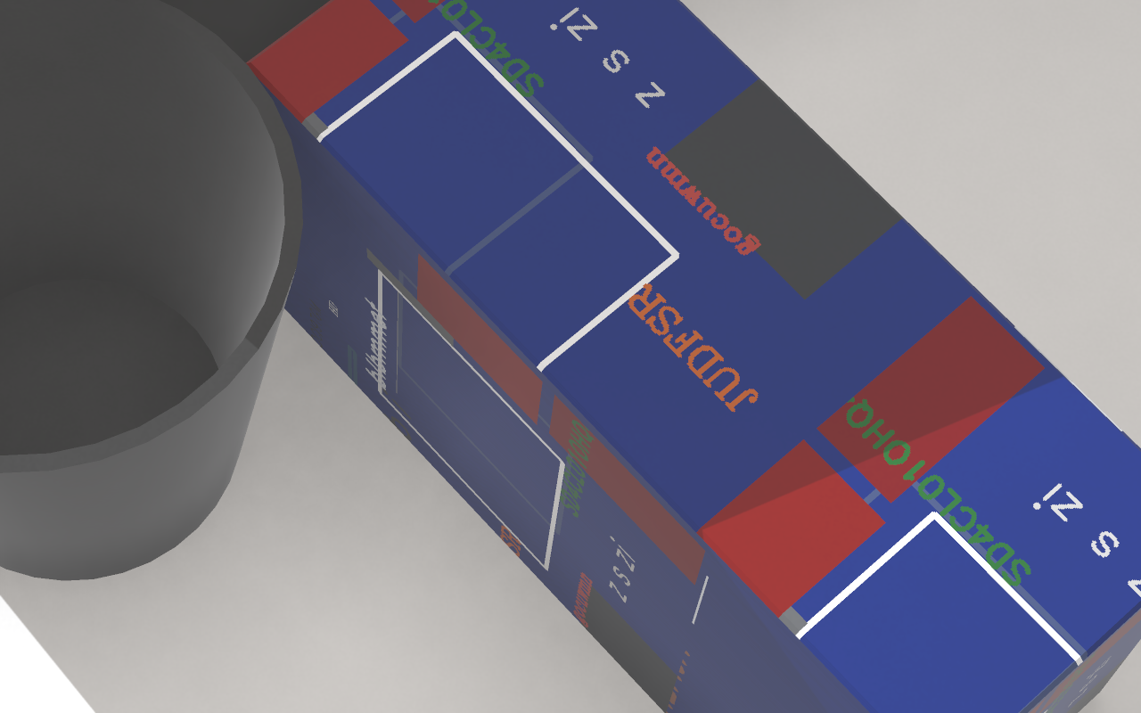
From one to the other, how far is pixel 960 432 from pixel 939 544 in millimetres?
20

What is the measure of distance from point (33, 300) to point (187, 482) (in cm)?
7.7

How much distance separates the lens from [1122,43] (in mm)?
623

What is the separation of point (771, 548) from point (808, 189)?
0.07m

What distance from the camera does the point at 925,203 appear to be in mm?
605

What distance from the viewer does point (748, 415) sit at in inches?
19.06

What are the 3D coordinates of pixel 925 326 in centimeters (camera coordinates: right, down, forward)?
(5.9, -0.5, 49.2)

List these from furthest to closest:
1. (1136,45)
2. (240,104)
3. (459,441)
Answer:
1. (1136,45)
2. (459,441)
3. (240,104)

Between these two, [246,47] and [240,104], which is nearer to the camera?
[240,104]

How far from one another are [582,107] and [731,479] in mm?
71

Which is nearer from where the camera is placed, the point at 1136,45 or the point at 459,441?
the point at 459,441

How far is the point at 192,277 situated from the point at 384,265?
64mm

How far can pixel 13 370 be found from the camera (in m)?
0.57

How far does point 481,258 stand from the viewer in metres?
0.49

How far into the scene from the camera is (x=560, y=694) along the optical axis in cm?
56.0

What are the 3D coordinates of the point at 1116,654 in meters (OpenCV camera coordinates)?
(0.095, 0.052, 0.519)

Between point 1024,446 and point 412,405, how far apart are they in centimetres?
12.8

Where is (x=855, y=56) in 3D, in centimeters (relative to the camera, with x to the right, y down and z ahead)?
(5.9, -6.2, 61.8)

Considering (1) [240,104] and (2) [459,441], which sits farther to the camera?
(2) [459,441]

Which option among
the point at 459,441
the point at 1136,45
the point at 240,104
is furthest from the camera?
the point at 1136,45

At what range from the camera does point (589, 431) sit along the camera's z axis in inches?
19.14

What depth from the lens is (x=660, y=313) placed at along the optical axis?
0.49m

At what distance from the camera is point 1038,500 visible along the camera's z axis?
0.48 m
